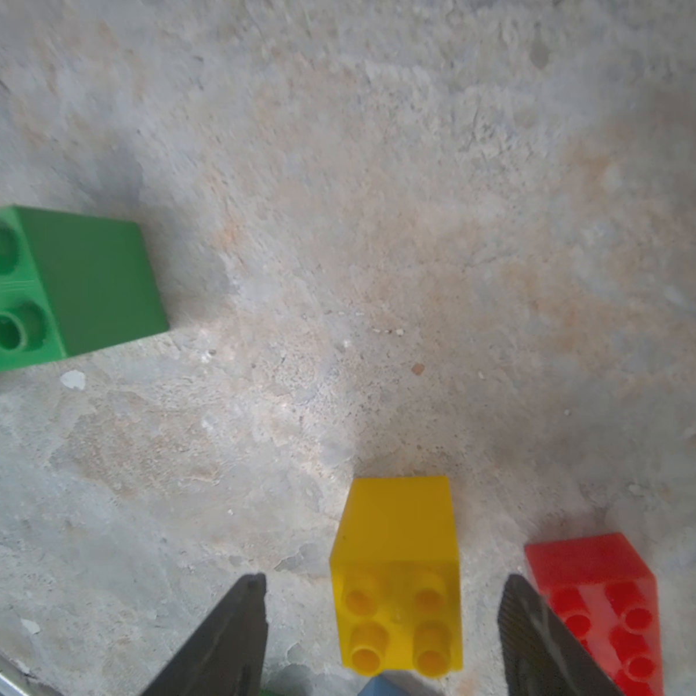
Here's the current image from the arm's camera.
gripper to the yellow brick at x=396, y=573 move?? left right up down fwd back
Answer in millimeters. Answer: Travel 3 mm to the right, 6 mm up and 0 mm back.
gripper to the red brick at x=597, y=602 move?? left right up down fwd back
Answer in millimeters. Answer: Travel 62 mm to the right, 20 mm down and 11 mm forward.
